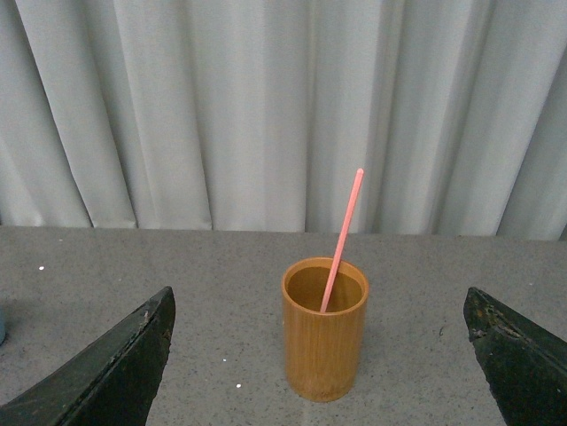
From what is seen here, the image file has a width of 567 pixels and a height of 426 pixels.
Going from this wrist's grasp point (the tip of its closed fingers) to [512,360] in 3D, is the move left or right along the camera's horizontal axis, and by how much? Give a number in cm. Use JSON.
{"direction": "right", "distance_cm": 4.5}

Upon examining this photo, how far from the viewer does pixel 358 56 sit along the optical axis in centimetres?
50.4

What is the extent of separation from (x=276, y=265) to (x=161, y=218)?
0.237m

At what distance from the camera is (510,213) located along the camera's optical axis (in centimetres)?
66.2

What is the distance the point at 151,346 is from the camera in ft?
0.277

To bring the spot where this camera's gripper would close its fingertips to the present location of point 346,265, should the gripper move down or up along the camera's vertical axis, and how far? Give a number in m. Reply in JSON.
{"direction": "down", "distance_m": 0.027}

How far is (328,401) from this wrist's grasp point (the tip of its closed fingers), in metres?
0.320

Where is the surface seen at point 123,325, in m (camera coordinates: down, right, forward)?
(0.025, -0.037, 0.081)

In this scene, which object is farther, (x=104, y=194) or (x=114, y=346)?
(x=104, y=194)

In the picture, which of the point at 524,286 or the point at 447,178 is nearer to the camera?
the point at 524,286

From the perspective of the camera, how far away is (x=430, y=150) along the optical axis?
0.578 meters

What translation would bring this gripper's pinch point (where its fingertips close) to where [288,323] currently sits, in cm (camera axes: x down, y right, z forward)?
(7.8, -0.4, 23.5)

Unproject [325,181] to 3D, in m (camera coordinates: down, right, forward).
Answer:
(-0.064, 0.075, 0.639)

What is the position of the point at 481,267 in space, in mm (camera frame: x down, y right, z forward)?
(81, 316, 561)

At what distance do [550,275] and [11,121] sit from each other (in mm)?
878

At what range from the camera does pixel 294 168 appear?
23.21 inches

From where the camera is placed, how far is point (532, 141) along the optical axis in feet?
1.939

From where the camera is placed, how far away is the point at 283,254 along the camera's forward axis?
1.929 ft

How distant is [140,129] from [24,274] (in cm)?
29.1

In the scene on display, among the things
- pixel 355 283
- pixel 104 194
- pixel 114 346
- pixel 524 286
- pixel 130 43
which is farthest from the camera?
pixel 104 194

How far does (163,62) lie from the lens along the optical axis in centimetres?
49.5

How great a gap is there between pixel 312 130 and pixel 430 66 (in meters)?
0.202

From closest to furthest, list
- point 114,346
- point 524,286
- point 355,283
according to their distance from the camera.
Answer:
point 114,346
point 355,283
point 524,286

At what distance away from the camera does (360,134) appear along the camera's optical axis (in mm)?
561

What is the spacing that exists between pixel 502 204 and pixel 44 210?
32.56 inches

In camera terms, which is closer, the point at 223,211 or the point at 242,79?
the point at 242,79

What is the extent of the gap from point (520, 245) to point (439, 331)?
11.33 inches
